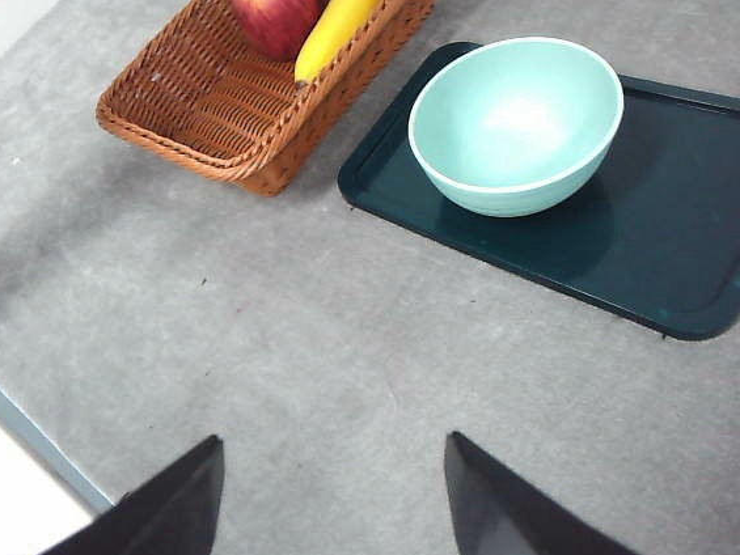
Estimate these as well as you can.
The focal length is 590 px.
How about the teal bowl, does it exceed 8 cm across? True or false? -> true
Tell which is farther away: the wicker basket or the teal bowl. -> wicker basket
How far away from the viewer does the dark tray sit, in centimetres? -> 34.1
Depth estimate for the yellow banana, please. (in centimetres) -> 44.7
